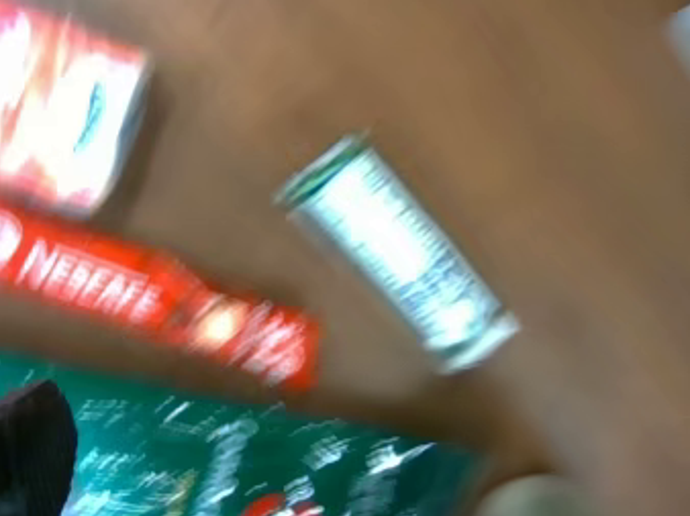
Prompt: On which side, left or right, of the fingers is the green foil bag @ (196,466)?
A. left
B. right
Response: A

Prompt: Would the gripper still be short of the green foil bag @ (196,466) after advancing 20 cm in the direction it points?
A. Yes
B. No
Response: B

